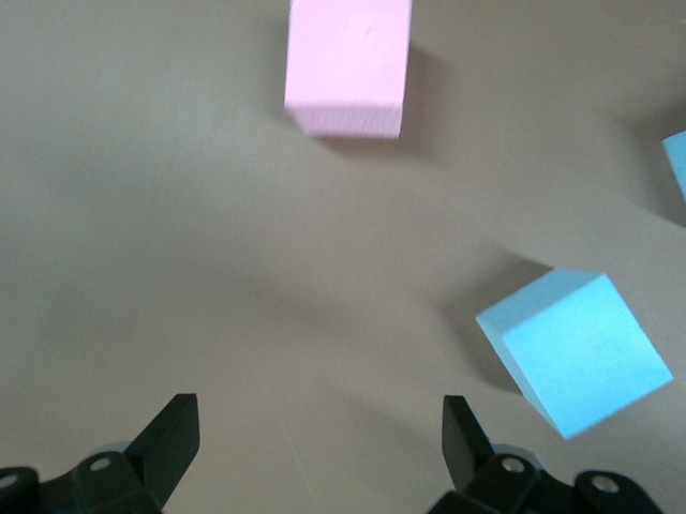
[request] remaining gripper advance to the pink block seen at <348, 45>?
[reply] 5.3 cm
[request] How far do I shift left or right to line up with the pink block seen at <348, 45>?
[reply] 1.1 cm to the right
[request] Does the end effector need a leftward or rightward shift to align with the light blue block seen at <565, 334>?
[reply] right
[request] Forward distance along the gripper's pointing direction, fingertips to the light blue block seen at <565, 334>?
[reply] 3.7 cm
